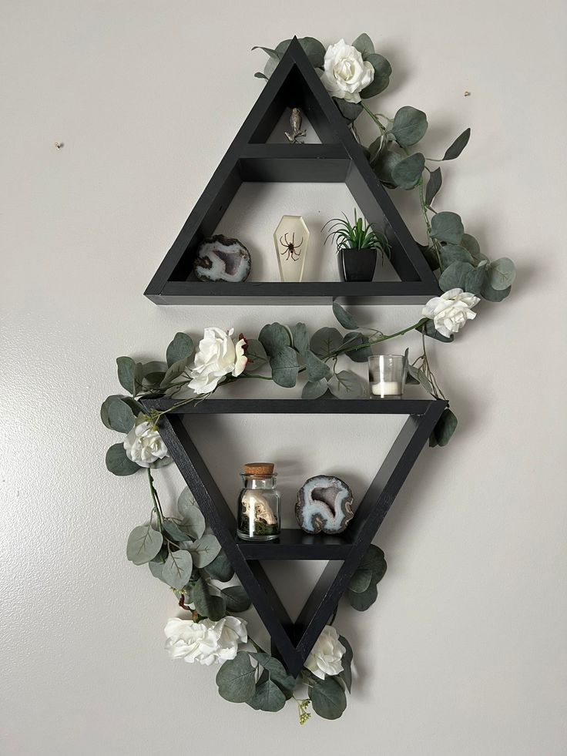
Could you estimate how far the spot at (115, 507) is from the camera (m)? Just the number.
1.331
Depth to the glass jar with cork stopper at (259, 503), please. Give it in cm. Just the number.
124.9
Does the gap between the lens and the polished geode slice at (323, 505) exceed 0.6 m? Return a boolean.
True
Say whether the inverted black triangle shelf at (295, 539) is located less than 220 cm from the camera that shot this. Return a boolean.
True
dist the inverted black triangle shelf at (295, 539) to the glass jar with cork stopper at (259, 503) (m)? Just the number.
0.074
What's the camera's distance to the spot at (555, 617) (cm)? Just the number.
135.0
